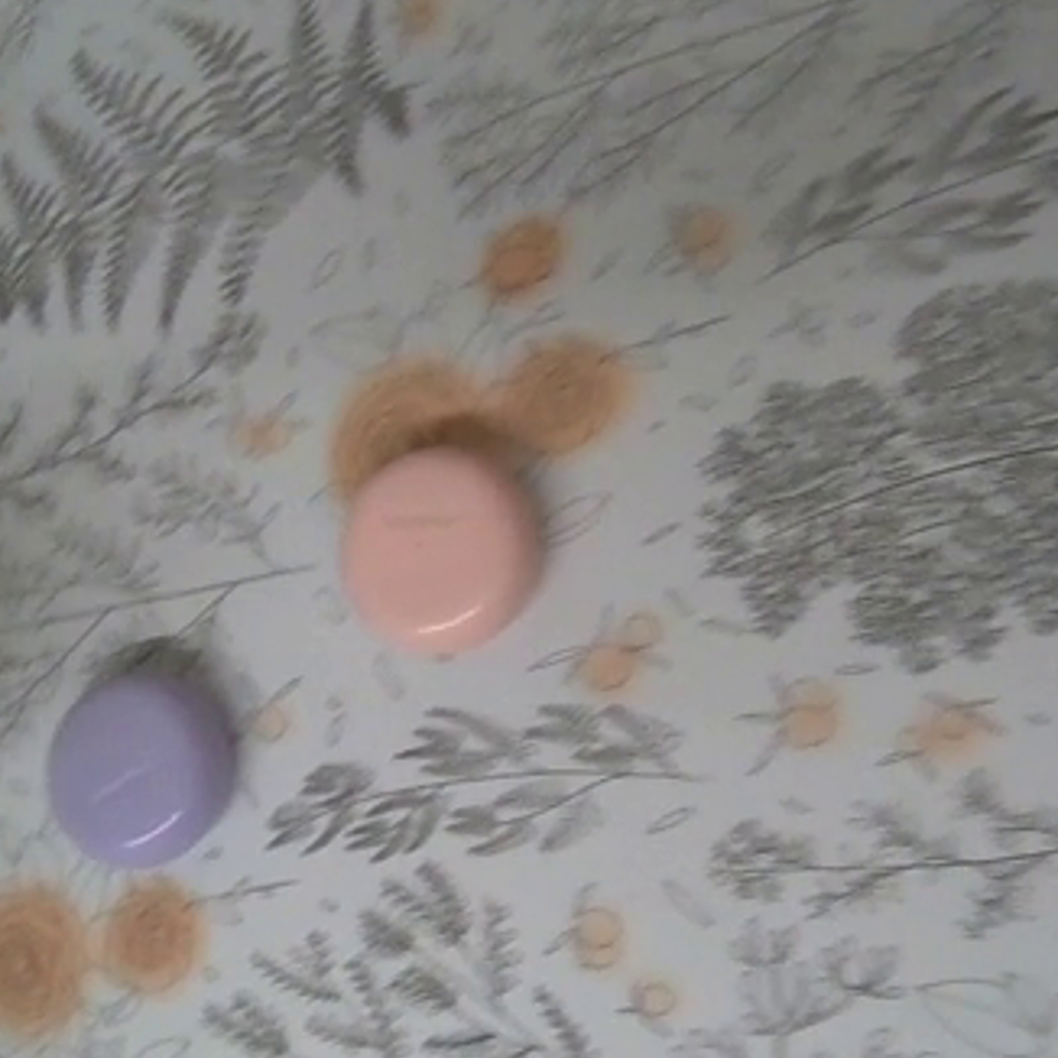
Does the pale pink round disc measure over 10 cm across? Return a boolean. False
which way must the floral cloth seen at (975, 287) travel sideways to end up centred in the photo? Left
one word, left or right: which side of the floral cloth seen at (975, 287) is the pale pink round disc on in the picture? Left
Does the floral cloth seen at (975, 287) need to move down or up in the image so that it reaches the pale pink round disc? Down
